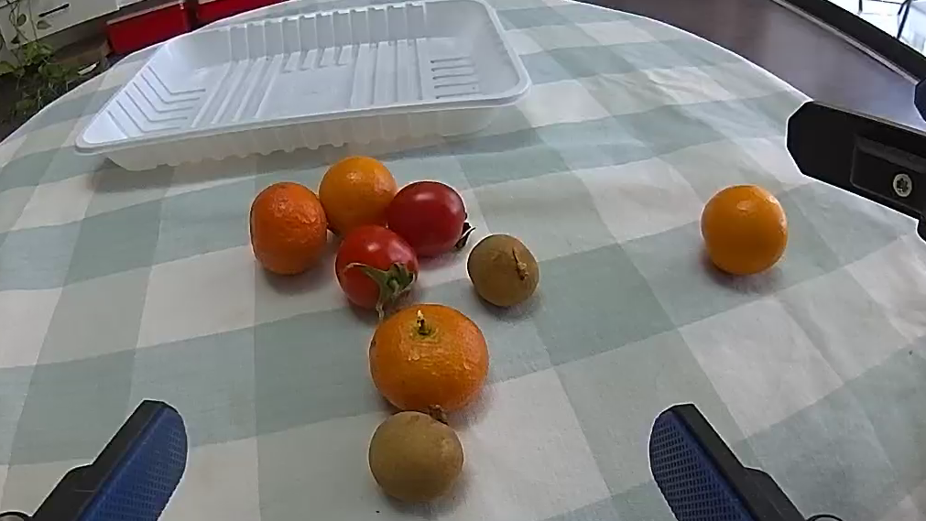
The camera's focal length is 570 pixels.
From the camera's viewpoint, the closer of the small round yellow-brown fruit at <416, 456> and the small brown round fruit at <503, 266> is the small round yellow-brown fruit.
Of the red tomato at <375, 266> and the white ridged tray, the camera is closer to the red tomato.
Width-wise, the red tomato at <375, 266> comes in at 31 mm.
